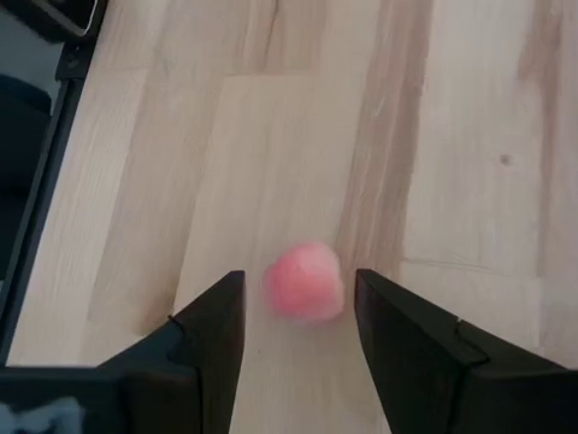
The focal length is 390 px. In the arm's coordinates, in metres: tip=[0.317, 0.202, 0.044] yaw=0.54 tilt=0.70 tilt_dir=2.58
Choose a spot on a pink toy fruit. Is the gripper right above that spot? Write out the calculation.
Pink toy fruit: pixel (305, 283)
Going straight down, the gripper lands at: (325, 293)
Gap right in the image ≈ -0.007 m
Gap up in the image ≈ 0.004 m
Image right, in the arm's axes = (cos(yaw), sin(yaw)) = (cos(0.54), sin(0.54)) = (0.858, 0.514)
Image up, in the arm's axes = (-sin(yaw), cos(yaw)) = (-0.514, 0.858)
Move = gap right × image right + gap up × image up = -0.007 × (0.858, 0.514) + 0.004 × (-0.514, 0.858) = (-0.008, 0.000) m
Goal = tip + move = (0.317, 0.202) + (-0.008, 0.000) = (0.309, 0.202) m
Distance to move = √((-0.008)² + 0.000²) = 0.008 m
Lined up (within 0.02 m)? 0.008 < 0.02, so yes
